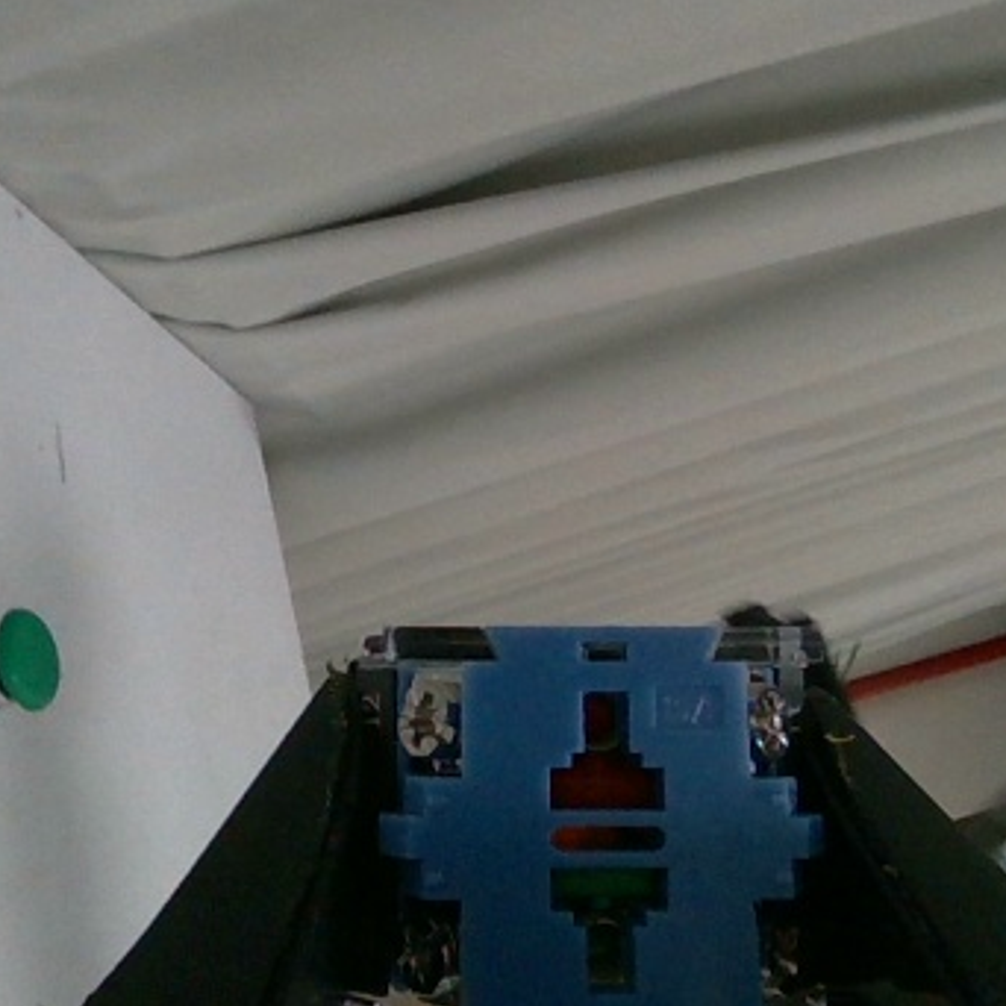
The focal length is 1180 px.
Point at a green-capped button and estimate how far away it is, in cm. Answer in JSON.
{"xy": [22, 660], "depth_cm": 42.6}
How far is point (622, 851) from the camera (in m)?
0.081
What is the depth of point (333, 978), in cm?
7.7
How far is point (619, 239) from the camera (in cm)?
82.5
